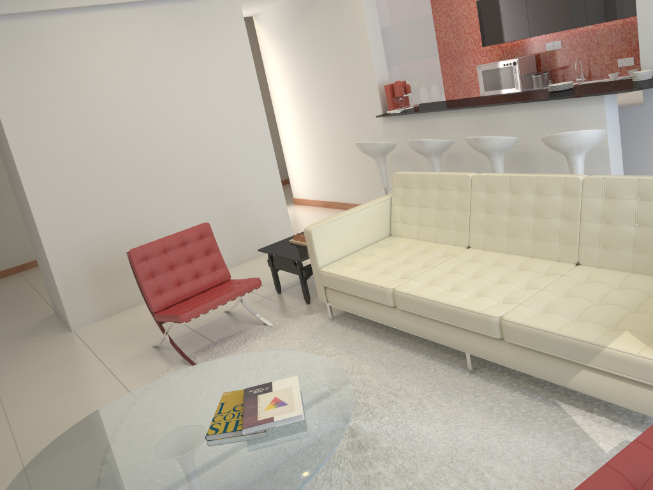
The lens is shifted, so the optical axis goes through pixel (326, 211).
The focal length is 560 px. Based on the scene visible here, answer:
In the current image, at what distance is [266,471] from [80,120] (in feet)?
13.1

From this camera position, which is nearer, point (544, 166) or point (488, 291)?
point (488, 291)

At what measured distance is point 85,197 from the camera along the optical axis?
5133mm

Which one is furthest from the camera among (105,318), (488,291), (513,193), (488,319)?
(105,318)

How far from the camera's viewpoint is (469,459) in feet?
8.15

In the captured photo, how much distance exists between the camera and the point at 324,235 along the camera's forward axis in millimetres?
4086

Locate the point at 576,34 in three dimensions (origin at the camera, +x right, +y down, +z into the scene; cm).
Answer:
(334, -237, 753)

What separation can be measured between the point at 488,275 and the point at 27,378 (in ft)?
11.6

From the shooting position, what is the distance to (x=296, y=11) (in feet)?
23.3

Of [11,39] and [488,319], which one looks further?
[11,39]

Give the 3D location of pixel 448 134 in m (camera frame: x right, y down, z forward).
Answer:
(1.24, -0.78, 5.71)

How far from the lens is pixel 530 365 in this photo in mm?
2725

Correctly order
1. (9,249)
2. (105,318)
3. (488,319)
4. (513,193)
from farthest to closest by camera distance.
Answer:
1. (9,249)
2. (105,318)
3. (513,193)
4. (488,319)

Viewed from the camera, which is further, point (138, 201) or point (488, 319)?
point (138, 201)

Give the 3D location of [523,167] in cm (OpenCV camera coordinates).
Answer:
(179, -40, 512)

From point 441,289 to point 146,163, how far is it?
335 cm

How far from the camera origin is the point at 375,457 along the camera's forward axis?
2.62 m

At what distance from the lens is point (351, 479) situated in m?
2.53

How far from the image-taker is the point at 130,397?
9.35 feet

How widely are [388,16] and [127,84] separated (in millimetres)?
3080

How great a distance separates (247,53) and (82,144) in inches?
76.8

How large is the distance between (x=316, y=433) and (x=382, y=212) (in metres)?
2.37

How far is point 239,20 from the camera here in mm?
5899
